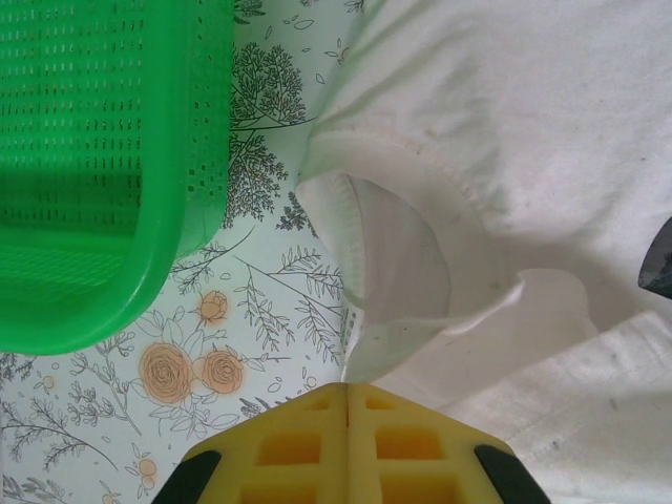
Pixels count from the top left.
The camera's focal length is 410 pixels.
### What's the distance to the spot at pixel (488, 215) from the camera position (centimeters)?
Approximately 20.0 centimeters

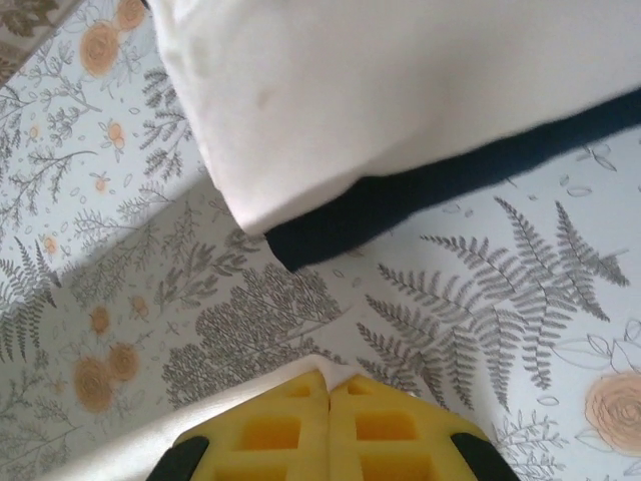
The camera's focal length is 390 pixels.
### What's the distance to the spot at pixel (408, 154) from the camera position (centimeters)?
Approximately 13.4 centimeters

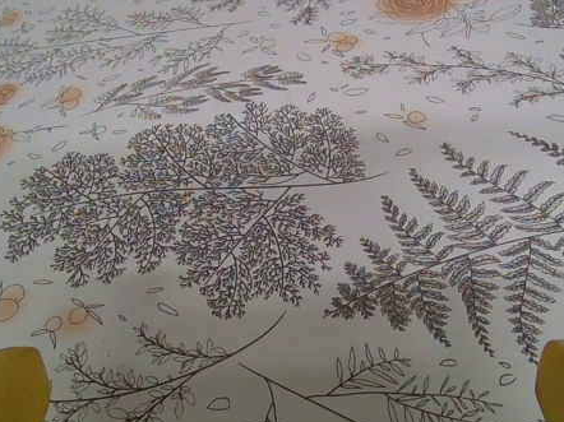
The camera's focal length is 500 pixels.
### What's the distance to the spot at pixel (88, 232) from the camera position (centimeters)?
Approximately 20.3 centimeters

